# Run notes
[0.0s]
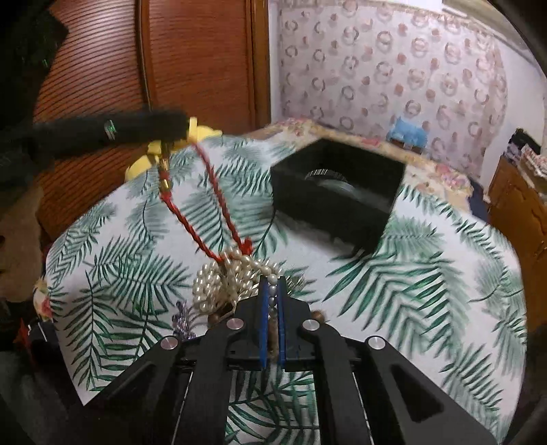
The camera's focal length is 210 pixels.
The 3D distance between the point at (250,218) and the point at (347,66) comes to 205.1 cm.
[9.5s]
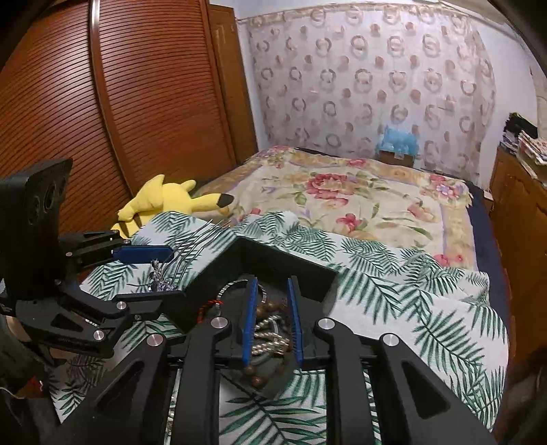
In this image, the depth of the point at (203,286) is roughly 21.9 cm.
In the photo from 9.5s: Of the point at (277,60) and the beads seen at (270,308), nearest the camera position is the beads seen at (270,308).
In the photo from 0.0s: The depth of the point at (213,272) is 17.7 cm.
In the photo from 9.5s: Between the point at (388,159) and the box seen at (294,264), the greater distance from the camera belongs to the point at (388,159).
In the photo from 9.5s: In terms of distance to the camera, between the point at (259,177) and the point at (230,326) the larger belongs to the point at (259,177).
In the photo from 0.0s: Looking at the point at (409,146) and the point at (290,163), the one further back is the point at (409,146).
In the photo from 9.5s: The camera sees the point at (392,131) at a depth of 146.4 cm.
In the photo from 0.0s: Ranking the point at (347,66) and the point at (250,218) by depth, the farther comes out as the point at (347,66).
